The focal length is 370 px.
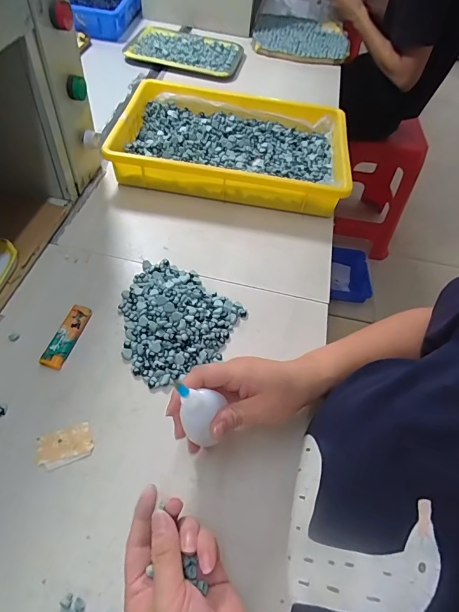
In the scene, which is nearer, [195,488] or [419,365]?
[419,365]

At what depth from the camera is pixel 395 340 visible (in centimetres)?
39.5

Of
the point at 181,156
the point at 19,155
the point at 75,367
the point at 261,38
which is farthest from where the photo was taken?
the point at 261,38

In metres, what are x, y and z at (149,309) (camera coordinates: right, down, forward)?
(-0.094, 0.004, 0.438)

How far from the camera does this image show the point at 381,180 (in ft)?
5.859

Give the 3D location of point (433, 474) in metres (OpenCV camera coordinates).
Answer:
(0.121, 0.100, 0.224)

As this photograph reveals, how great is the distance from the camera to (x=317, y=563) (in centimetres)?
25.4

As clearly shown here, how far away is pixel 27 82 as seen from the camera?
0.420m

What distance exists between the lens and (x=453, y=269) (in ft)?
5.816

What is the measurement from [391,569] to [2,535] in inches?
11.98

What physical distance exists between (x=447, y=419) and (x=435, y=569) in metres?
0.082

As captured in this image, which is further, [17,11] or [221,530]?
[17,11]

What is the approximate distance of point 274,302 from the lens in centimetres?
49.8

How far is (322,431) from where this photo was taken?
0.312 metres

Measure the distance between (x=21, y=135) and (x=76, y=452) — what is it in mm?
393

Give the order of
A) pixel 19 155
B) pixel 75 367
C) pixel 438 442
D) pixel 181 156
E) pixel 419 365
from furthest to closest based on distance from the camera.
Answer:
pixel 181 156 → pixel 19 155 → pixel 75 367 → pixel 419 365 → pixel 438 442

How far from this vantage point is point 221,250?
51.4 centimetres

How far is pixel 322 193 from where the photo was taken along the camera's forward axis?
0.547 metres

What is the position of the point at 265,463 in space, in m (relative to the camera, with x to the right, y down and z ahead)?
(0.034, 0.147, 0.353)

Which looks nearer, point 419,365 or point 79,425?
point 419,365

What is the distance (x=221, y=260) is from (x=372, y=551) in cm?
35.9

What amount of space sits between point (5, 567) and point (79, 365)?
7.07 inches

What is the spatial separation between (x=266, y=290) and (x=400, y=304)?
1.504 metres
